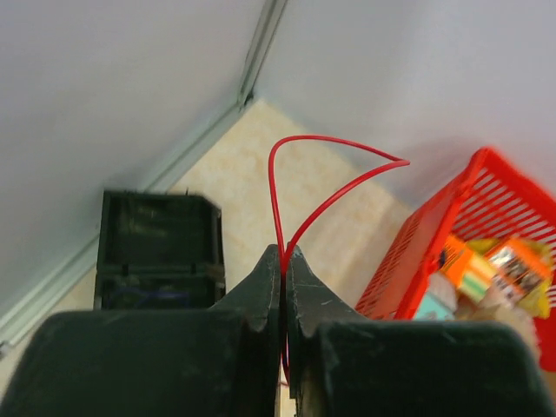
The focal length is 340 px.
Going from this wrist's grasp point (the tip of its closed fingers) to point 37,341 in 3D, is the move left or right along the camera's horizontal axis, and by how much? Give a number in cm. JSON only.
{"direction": "left", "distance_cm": 2.5}

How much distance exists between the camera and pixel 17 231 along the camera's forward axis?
0.393m

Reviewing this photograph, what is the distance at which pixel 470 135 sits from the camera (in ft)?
2.040

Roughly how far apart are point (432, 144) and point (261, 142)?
348mm

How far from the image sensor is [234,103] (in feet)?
2.576

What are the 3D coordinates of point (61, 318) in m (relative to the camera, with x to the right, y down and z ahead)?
(-0.023, 0.011, 0.035)

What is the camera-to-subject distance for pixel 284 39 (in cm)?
66.2

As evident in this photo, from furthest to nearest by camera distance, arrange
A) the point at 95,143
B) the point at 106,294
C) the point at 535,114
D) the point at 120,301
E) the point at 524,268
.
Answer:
1. the point at 524,268
2. the point at 535,114
3. the point at 120,301
4. the point at 106,294
5. the point at 95,143

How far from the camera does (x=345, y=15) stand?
577mm

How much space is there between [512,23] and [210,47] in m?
0.442

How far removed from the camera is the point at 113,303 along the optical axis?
18.67 inches

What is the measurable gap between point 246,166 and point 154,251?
0.822 ft

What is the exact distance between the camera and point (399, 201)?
79.1 centimetres

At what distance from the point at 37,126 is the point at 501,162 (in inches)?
26.08

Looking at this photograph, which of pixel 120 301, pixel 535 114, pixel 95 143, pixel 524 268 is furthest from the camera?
pixel 524 268

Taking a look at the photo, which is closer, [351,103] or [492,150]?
[492,150]

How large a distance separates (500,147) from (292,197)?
1.294ft

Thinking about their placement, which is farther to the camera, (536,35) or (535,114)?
(535,114)

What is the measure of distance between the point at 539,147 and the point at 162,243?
656 millimetres

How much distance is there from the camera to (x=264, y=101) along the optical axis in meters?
0.782

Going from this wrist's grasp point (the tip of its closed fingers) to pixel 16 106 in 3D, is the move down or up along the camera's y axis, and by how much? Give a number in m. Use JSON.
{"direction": "up", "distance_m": 0.106}

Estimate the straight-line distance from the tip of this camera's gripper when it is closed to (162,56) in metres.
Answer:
0.380

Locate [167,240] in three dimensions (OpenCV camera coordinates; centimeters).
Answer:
(-18.7, 5.1, 55.1)

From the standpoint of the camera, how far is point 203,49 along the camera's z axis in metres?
0.510

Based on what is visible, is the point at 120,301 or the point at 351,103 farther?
the point at 351,103

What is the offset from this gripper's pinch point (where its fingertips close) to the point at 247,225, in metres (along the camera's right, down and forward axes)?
(-0.066, 0.011, 0.480)

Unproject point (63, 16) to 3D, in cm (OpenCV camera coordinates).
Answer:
(-17.6, -15.6, 27.1)
